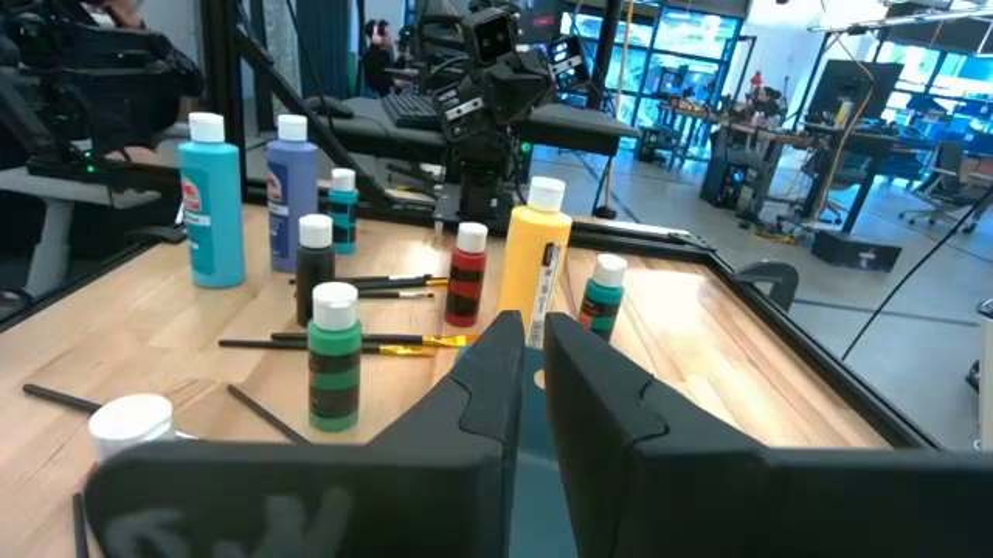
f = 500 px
If the white cap at [335, 295] and the small teal bottle at [208, 155] were each laid flat in a case, which would need the shorter case, the small teal bottle at [208, 155] or the white cap at [335, 295]? -> the white cap
Does the small teal bottle at [208, 155] need a bigger clear spot on the shelf than the white cap at [335, 295] before the robot sets it down? -> yes
Suppose the picture is rotated 270 degrees counterclockwise. Is the small paint bottle at [335, 326] then in the bottom or top half? -> top
